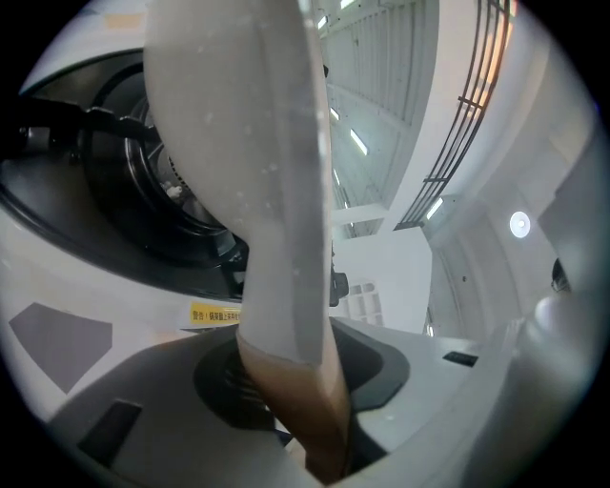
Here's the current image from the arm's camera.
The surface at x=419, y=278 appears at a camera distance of 2.86 m.
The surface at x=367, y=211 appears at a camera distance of 2.80 m.
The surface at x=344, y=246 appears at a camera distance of 3.51 m.
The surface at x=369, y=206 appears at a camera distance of 2.82 m.
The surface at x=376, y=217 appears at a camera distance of 2.83 m.
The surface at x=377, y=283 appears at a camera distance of 2.93 m.
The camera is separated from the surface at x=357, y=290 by 2.77 m.
